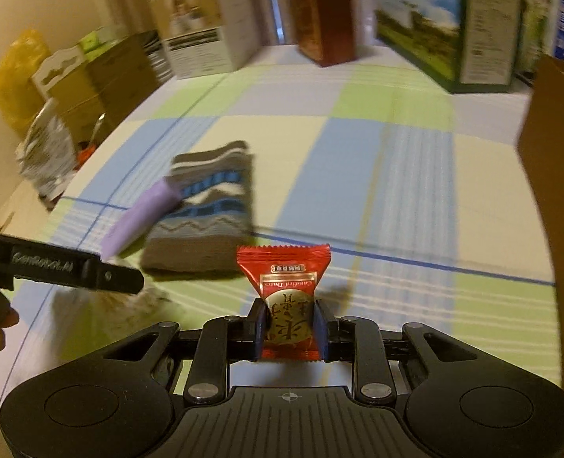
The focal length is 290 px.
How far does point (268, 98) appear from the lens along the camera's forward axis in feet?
1.232

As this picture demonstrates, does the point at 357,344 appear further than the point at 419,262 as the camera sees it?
No

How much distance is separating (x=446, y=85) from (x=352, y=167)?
0.717 ft

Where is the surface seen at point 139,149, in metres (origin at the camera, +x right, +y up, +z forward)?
(-0.197, 0.111, 0.366)

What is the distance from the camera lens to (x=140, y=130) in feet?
1.315

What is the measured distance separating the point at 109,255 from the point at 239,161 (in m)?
0.153

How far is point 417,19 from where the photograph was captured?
0.320 metres

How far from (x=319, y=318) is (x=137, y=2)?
186.6cm

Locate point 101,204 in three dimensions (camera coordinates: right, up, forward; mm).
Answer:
(-217, 30, 309)

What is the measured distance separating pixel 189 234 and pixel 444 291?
19.1 centimetres

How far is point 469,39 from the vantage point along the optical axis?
25.5 cm

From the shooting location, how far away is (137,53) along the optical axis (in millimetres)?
983

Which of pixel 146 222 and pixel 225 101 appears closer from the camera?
pixel 146 222

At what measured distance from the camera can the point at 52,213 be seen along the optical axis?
0.330m

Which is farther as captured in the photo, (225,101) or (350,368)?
(225,101)

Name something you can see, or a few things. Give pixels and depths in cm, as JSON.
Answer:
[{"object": "red sweet packet", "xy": [286, 274], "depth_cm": 13.8}, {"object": "tube", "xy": [140, 215], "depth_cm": 24.1}, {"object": "checked tablecloth", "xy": [369, 160], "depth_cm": 26.6}, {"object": "green printed box", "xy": [448, 30], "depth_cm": 26.5}, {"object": "sock", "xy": [207, 207], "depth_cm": 23.4}, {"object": "dark red box", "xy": [330, 22], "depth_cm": 35.7}]

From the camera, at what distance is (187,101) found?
425 millimetres

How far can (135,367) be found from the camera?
6.1 cm
